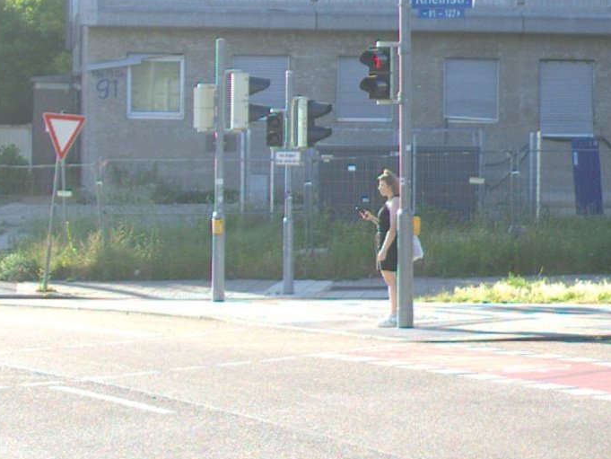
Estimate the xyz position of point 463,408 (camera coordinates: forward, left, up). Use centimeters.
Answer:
(2034, -104, -117)

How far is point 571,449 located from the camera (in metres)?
17.2

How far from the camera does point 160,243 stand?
5208 cm

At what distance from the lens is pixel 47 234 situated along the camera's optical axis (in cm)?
5816

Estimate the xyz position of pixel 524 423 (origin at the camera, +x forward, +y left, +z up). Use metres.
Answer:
(18.97, -1.35, -1.19)

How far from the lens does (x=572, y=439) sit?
17.8 metres

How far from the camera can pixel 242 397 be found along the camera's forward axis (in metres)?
21.7

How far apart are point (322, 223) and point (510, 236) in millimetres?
3691

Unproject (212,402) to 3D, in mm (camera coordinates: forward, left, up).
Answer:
(21000, 634, -1172)

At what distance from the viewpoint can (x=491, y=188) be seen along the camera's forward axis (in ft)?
183

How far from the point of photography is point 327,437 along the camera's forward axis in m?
18.3

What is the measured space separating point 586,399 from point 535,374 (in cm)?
267

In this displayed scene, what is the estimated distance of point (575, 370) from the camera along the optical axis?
2400cm

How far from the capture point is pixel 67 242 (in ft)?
172
